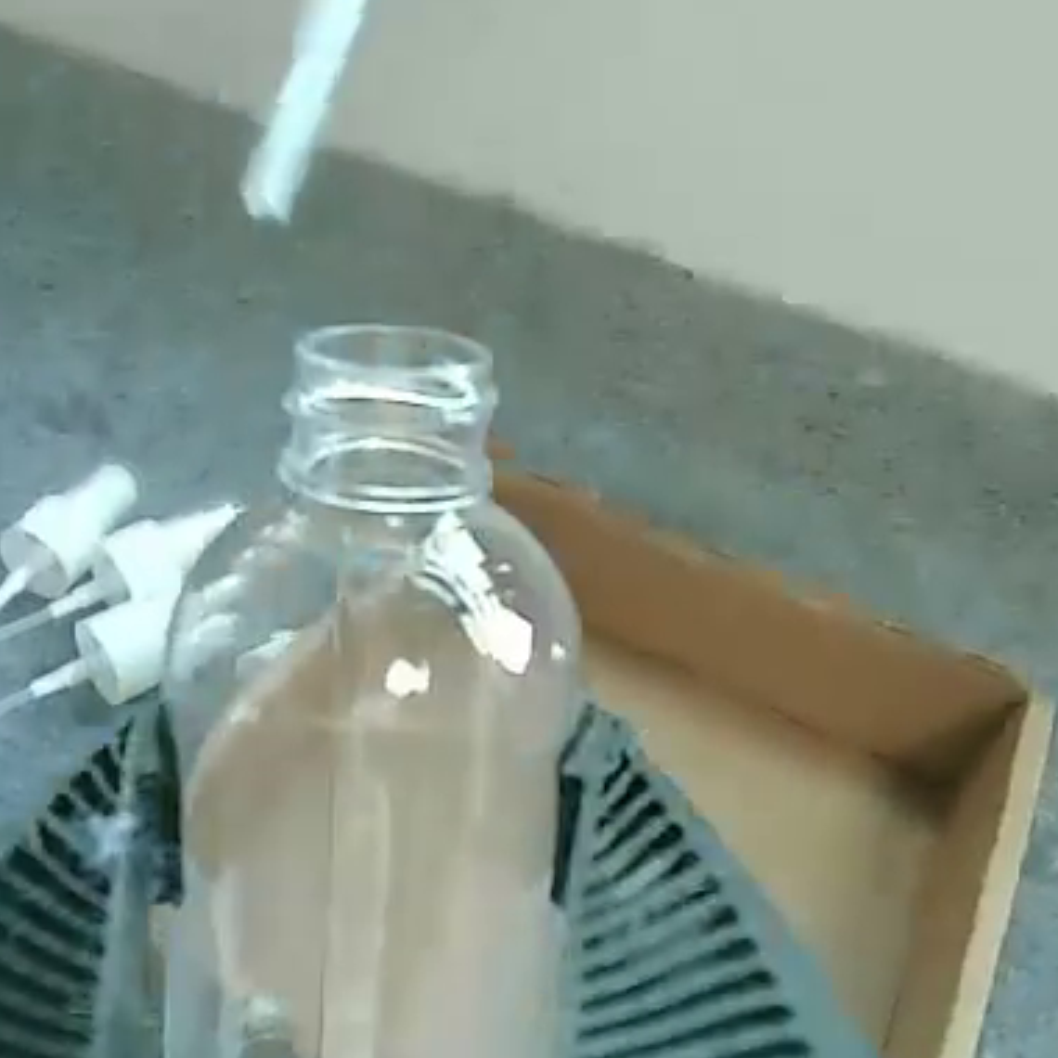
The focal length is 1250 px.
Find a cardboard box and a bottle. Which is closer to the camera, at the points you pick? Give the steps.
Cardboard box: at (861, 755), depth ≈ 31.6 cm
Bottle: at (371, 655), depth ≈ 10.9 cm
Comparison: 10.9 < 31.6
Answer: bottle
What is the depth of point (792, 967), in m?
0.088
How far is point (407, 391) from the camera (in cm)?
10.8
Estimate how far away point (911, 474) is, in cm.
40.2
